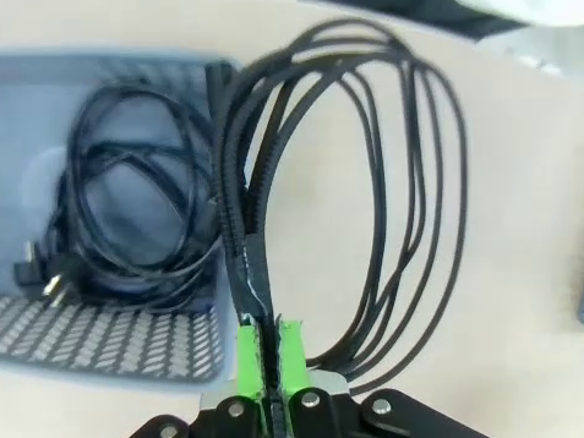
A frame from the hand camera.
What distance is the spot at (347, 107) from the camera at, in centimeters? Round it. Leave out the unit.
40
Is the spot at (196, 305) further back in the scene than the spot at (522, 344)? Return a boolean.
false
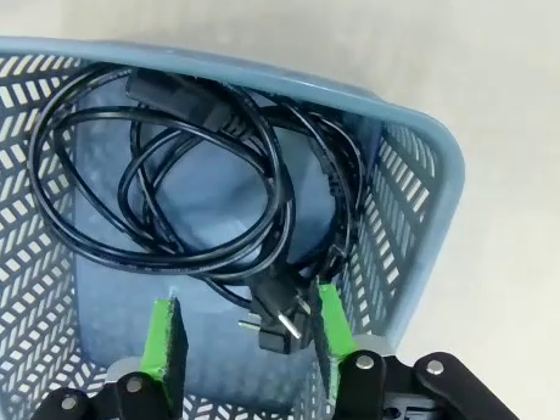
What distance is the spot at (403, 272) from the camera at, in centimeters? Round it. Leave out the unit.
17
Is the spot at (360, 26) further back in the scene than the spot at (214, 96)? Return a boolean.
true
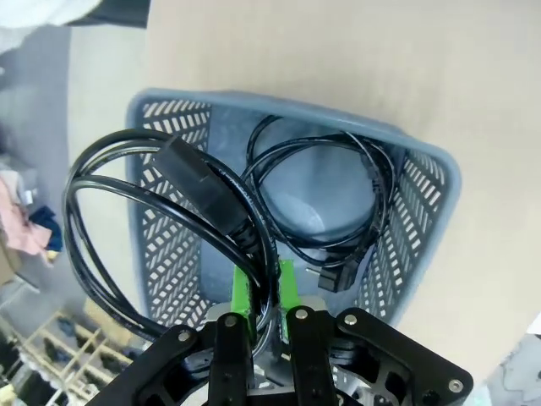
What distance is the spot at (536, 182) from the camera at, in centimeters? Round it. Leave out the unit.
24
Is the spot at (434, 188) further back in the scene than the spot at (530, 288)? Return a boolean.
false
